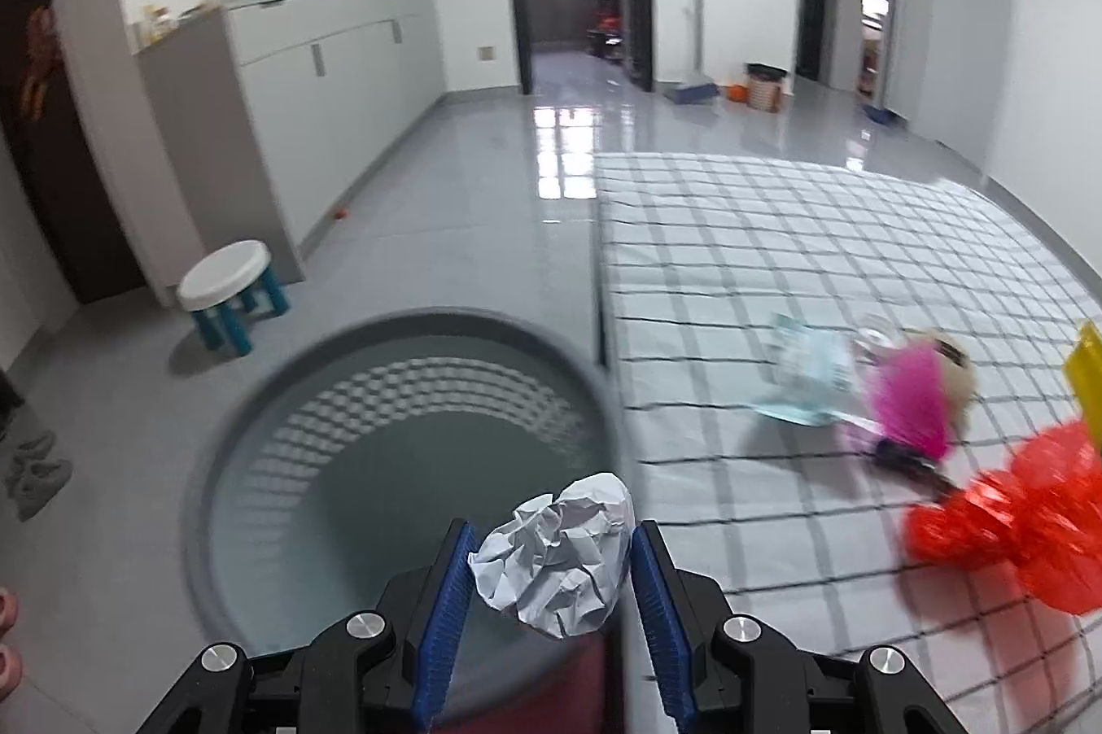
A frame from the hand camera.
Which of the crumpled white paper ball or the pink plastic fan would a ball rolled straight from the camera at constant speed take longer to hit, if aimed at each in turn?

the pink plastic fan

Is it false that the pink plastic fan sits left of the photo's centre?

yes

Scanning the photo from the right edge inward, does the pale plastic wrapper show up later than the crumpled white paper ball?

no

If a printer prints this photo starting from its top edge, which of the pale plastic wrapper or the crumpled white paper ball gets printed first?

the pale plastic wrapper

A rope from the camera is just long enough to reach the crumpled white paper ball. Would it reach the pale plastic wrapper too?

no

Which way does the crumpled white paper ball slide in the picture if it's pulled toward the pale plastic wrapper, right or left?

right

